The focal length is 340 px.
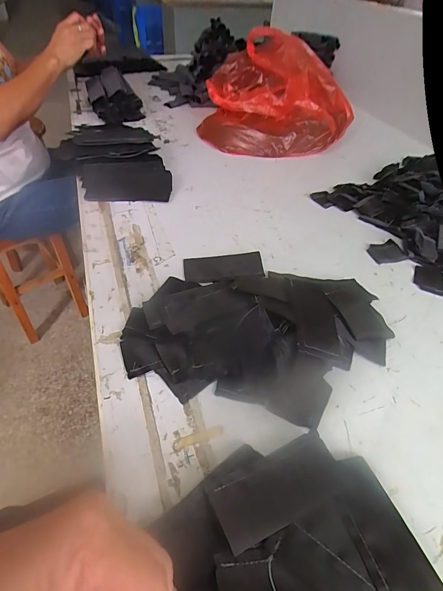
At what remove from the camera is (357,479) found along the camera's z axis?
295mm

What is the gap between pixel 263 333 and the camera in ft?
1.114

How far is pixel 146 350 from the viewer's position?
1.257ft

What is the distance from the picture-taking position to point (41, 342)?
132.8 cm

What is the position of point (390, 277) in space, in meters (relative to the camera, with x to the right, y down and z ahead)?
(0.258, -0.027, 0.513)

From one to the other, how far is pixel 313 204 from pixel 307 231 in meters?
0.093

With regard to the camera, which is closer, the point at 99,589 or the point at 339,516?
the point at 99,589

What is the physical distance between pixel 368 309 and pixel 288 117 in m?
0.593

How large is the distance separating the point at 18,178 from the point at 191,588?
105.1 centimetres

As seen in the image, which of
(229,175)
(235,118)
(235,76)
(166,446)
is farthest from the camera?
(235,76)

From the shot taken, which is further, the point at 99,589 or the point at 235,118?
the point at 235,118

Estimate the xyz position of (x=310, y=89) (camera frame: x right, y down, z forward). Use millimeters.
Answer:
(212, -488, 803)

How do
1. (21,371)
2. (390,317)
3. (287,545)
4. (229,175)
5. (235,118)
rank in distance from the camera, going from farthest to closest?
(21,371), (235,118), (229,175), (390,317), (287,545)

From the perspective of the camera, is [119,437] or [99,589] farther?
[119,437]

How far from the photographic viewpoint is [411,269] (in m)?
0.523

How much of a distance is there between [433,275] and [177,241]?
39.9 centimetres

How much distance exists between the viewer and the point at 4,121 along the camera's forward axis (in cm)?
74.7

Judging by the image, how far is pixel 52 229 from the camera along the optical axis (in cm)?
103.5

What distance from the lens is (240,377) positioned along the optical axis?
0.353 m

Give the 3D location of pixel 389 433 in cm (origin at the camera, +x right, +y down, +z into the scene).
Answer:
(17.2, 14.1, 34.5)

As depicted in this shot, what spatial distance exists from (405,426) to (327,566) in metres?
0.168

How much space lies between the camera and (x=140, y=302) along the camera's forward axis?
0.447 m

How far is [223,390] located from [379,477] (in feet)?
0.545
